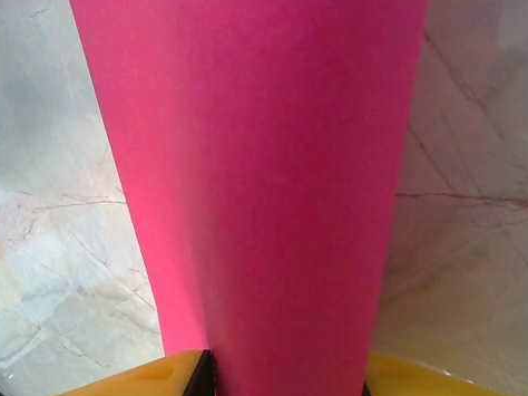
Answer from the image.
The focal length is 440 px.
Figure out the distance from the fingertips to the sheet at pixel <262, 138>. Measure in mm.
53 millimetres
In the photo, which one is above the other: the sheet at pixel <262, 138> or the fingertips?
the sheet at pixel <262, 138>
